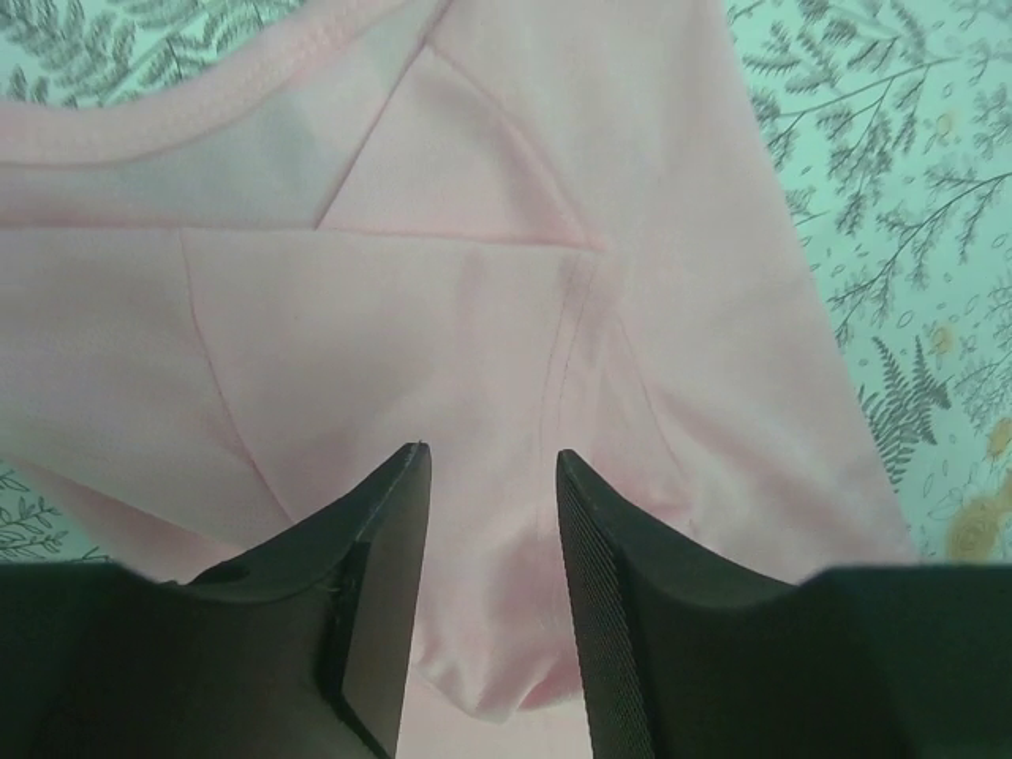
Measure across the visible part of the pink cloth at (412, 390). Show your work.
Actual span ≈ 26.6 cm
Edge pixels: (64, 506), (804, 262)
Apparent span = √((804 − 64)² + (506 − 262)²) = 779 px
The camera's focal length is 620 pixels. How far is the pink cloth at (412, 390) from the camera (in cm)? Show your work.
Distance = focal length × actual span / apparent span = 620 × 26.6 / 779 = 21.2 cm
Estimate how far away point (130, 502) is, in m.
0.172
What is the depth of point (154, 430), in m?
0.171
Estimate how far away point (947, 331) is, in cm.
28.8
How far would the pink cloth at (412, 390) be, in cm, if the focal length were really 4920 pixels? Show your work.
Distance = focal length × actual span / apparent span = 4920 × 26.6 / 779 = 168.0 cm
